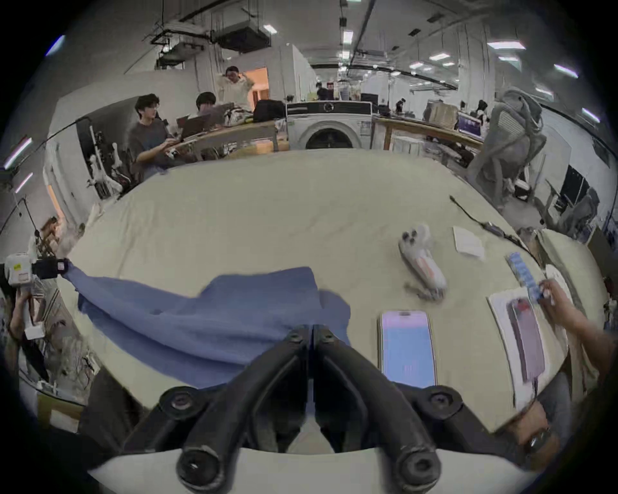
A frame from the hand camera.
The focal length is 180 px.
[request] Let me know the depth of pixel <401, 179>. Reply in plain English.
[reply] Pixel <401, 179> lies at roughly 55.9 cm from the camera.
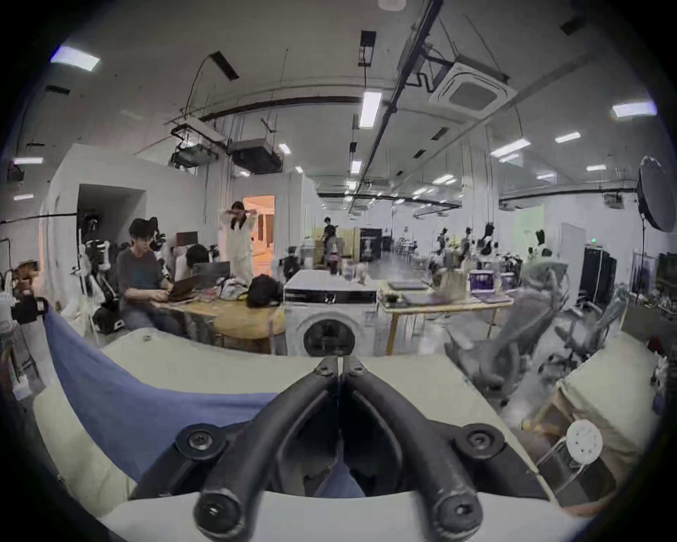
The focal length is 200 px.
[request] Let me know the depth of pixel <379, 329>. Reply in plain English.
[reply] Pixel <379, 329> lies at roughly 126.7 cm from the camera.
